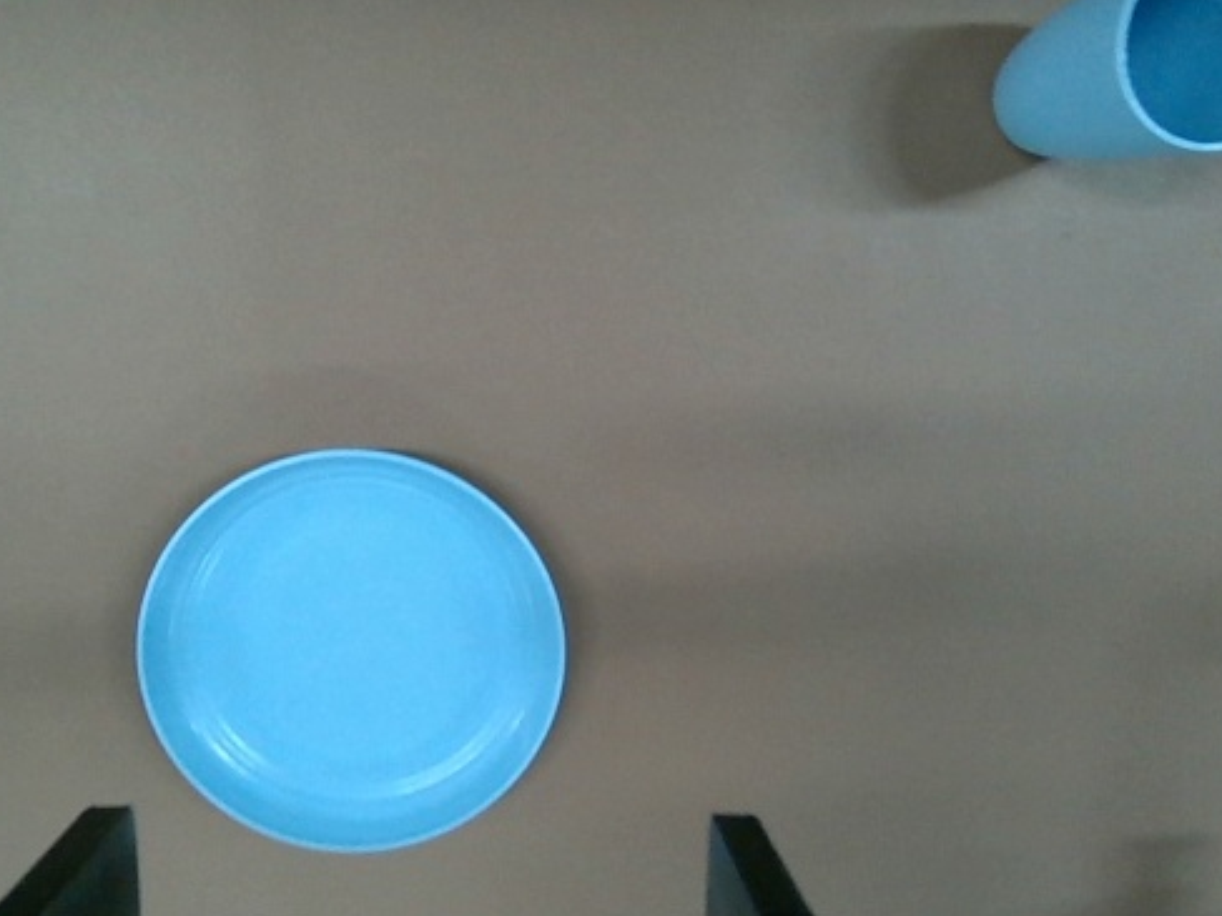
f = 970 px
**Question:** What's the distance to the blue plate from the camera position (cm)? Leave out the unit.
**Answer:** 47.2

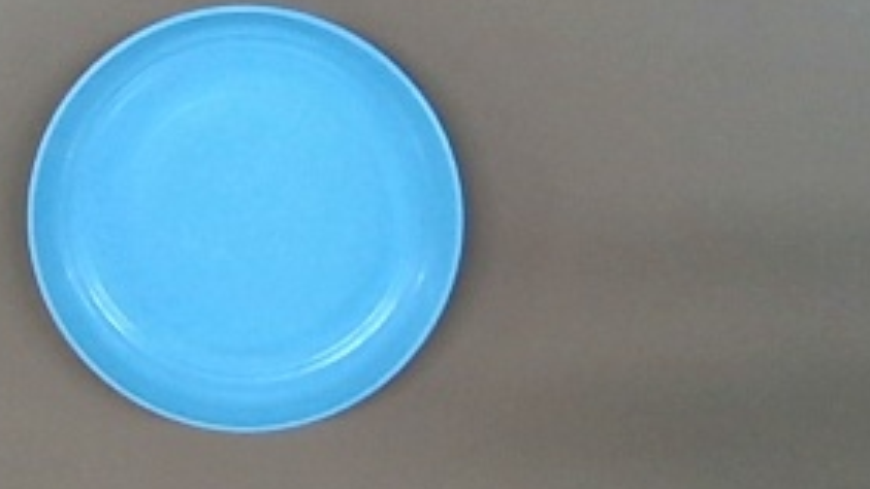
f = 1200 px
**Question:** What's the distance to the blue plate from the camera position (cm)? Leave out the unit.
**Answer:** 56.3

